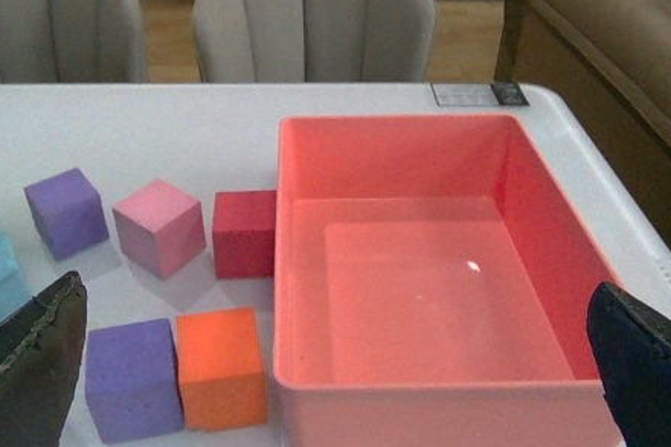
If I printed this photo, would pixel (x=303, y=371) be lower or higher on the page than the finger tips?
Lower.
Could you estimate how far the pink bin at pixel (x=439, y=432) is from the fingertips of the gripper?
33.5 cm.
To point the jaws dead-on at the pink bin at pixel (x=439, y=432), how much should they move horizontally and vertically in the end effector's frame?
8.9 cm to the right; 27.3 cm down.
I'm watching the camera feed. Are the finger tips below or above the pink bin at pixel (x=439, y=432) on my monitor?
Above.
